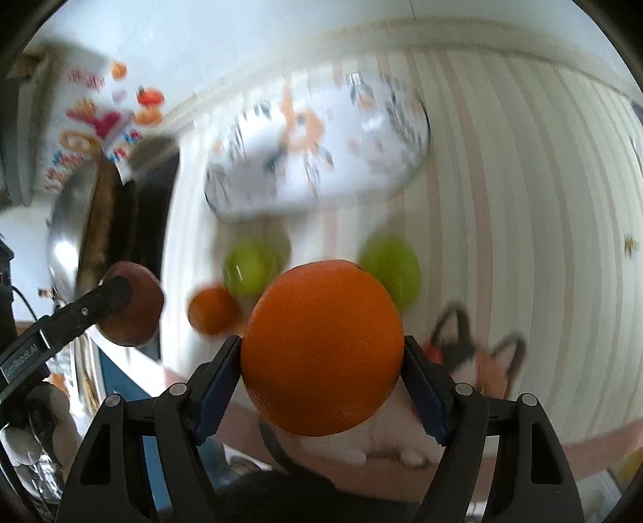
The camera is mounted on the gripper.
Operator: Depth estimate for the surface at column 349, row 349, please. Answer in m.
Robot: The depth is 0.082 meters.
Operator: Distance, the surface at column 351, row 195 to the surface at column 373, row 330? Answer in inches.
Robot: Straight line: 7.1 inches.
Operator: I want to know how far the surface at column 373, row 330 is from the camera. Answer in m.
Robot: Looks like 0.086 meters.
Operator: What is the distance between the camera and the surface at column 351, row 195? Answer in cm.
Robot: That's 23.8 centimeters.
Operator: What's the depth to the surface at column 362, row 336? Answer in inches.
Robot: Looks like 3.3 inches.
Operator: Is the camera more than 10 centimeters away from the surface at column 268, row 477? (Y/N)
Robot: Y
